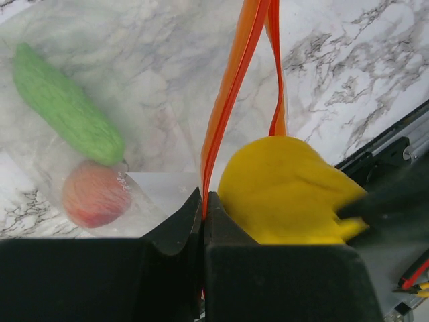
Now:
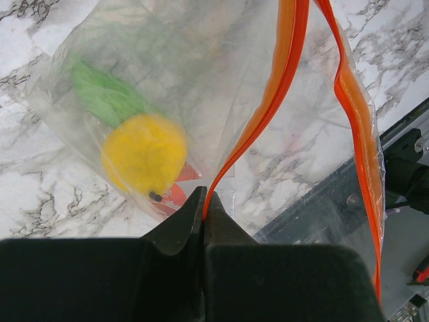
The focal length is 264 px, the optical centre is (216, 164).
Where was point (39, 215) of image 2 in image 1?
[35, 195]
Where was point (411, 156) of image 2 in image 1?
[399, 163]
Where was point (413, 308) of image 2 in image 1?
[398, 316]
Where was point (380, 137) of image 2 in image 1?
[369, 143]
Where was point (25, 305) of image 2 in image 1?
on the gripper
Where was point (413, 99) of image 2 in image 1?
[403, 108]
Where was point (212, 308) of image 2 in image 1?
on the gripper
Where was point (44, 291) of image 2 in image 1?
on the gripper
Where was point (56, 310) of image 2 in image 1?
on the gripper
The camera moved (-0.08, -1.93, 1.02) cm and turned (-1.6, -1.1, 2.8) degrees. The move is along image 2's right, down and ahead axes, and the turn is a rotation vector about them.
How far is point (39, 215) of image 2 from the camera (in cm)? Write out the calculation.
Match in image 1: (35, 195)
Lens distortion: small
With the camera's turn undone = (35, 195) rotated by (1.6, 1.1, -2.8) degrees = (44, 196)
Parallax in y = 196 - 215 = -19 px
Pixels from centre = 196 - 164 = 32 px
Depth = (focal length · move down - pixels from centre · move ahead) / parallax = (264 · (-1.93) - 32 · 1.02) / (-19) = (-509.52 - 32.64) / (-19) = -542.16 / (-19) = 28.5 cm
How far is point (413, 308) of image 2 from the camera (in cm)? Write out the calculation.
Match in image 1: (398, 316)
Lens distortion: small
With the camera's turn undone = (398, 316) rotated by (1.6, 1.1, -2.8) degrees = (410, 299)
Parallax in y = 299 - 308 = -9 px, too small to triangulate
Estimated depth ≈ 70.9 cm
